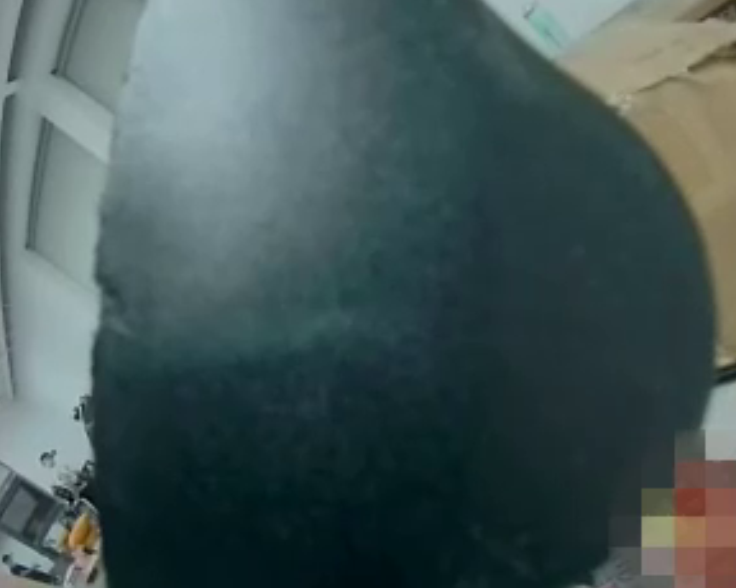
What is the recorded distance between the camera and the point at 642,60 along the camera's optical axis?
1.749ft

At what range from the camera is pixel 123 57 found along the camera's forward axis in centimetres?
175.1

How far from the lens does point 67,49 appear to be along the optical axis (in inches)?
68.23

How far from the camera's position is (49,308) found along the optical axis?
2.970 metres

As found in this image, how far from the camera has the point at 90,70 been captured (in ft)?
5.948

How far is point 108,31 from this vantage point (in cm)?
166.3

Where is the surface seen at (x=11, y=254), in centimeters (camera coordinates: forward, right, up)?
(265.4, -312.2, 45.8)

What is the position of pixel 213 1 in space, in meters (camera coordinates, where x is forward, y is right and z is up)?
(0.065, -0.029, 0.059)

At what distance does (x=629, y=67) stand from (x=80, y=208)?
3.140 m

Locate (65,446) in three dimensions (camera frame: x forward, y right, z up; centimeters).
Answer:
(380.5, -384.0, -182.6)

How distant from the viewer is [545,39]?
1.149 meters

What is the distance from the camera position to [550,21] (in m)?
1.091

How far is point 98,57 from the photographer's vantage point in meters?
1.760
